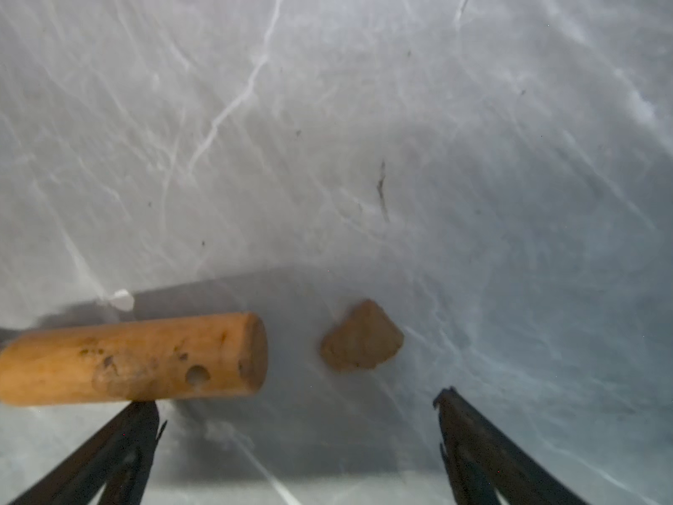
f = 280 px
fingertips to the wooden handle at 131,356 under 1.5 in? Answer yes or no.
no
